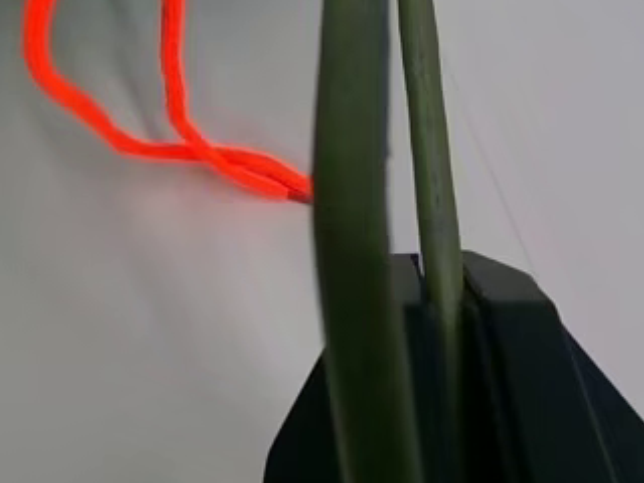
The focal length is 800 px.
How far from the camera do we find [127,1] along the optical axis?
0.774 ft

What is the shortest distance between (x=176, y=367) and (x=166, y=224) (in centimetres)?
4.1

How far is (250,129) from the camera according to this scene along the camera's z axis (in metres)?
0.255

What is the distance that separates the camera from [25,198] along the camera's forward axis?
0.700 feet

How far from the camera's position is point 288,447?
68 millimetres

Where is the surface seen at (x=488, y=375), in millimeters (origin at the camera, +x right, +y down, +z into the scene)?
(14, 12, 69)

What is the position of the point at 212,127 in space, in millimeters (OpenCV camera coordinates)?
(-34, -35, 247)

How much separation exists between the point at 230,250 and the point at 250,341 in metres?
0.028

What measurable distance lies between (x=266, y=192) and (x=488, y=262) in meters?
0.174

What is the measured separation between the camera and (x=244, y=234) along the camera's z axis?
247 millimetres

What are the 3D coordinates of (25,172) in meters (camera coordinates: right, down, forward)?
(-0.079, -0.019, 0.214)

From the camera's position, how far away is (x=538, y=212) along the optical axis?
12.60 inches

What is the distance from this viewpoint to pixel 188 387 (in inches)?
9.04

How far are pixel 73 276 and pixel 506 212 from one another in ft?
0.555

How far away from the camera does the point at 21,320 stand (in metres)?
0.208

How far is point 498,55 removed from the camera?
0.324m

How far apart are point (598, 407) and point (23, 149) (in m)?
0.183

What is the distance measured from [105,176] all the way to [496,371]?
0.582ft
